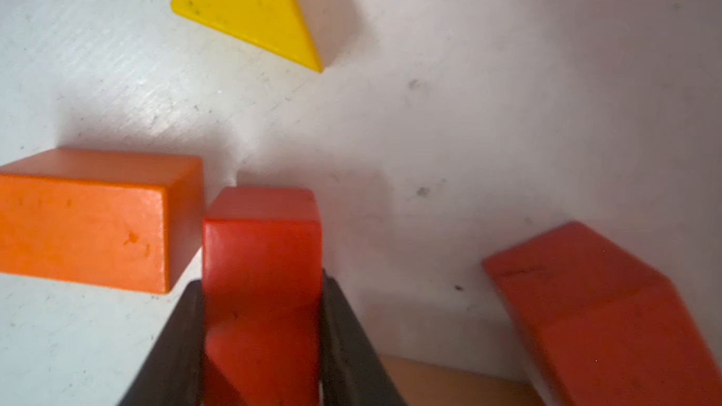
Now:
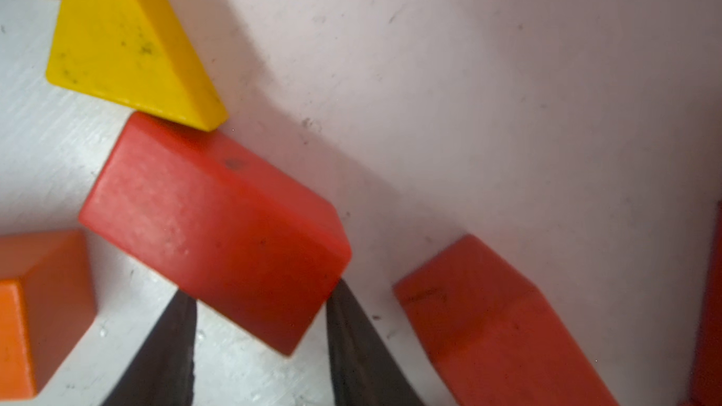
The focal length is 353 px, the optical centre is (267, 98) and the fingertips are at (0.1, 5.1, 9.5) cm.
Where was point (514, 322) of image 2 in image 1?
[635, 309]
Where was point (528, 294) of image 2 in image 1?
[656, 283]
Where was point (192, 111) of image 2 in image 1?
[306, 52]
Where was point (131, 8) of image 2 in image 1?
out of view
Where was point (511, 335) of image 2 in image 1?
[630, 321]
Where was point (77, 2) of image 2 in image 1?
out of view
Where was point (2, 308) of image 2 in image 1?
[148, 211]
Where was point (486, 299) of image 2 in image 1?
[601, 283]
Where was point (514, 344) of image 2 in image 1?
[631, 331]
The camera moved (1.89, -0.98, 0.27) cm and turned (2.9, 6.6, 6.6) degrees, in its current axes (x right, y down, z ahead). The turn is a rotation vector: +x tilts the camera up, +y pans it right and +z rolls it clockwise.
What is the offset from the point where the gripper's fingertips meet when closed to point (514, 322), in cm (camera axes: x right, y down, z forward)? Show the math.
In image 1: (635, 309)
Lens distortion: small
With the camera's turn undone = (635, 309) rotated by (-2.9, -6.6, -6.6) degrees = (587, 271)
Parallax in x = 587 - 514 = 73 px
Pixels from centre = 587 - 267 = 320 px
Depth = (focal length * move right - pixels from centre * move ahead) / parallax = (353 * 1.89 - 320 * 0.27) / 73 = (667.17 - 86.4) / 73 = 580.77 / 73 = 8.0 cm
Right of the camera ≈ 5.6 cm
Down from the camera ≈ 4.7 cm
From the fingertips = (right, down, depth) - fingertips = (5.6, 4.7, 8.0) - (0.1, 5.1, 9.5) = (5.5, -0.4, -1.5) cm
Between the fingers? no
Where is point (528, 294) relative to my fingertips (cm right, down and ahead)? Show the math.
In image 1: (656, 283)
Lens distortion: small
With the camera's turn undone = (656, 283) rotated by (-2.9, -6.6, -6.6) degrees = (600, 244)
Parallax in x = 600 - 528 = 72 px
Pixels from centre = 600 - 267 = 333 px
Depth = (focal length * move right - pixels from centre * move ahead) / parallax = (353 * 1.89 - 333 * 0.27) / 72 = (667.17 - 89.91) / 72 = 577.26 / 72 = 8.0 cm
Right of the camera ≈ 6.0 cm
Down from the camera ≈ 4.2 cm
From the fingertips = (right, down, depth) - fingertips = (6.0, 4.2, 8.0) - (0.1, 5.1, 9.5) = (5.9, -0.9, -1.5) cm
Between the fingers? no
